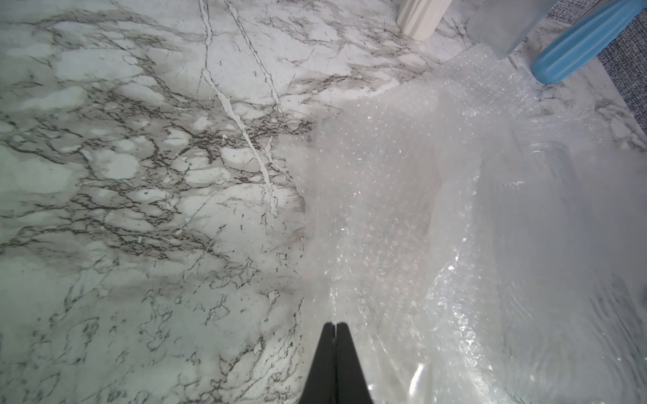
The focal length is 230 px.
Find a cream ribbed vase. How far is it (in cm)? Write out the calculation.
Position in the image: (416, 23)
Endpoints: (397, 20), (440, 20)
Size in the image = 440 − 397 = 43 px
Actual size ≈ 5.6 cm
Depth = focal length × actual size ÷ size in the image = 230 × 5.6 ÷ 43 = 30.0 cm
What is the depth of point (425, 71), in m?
0.31
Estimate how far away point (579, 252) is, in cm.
27.2
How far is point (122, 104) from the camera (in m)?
0.19
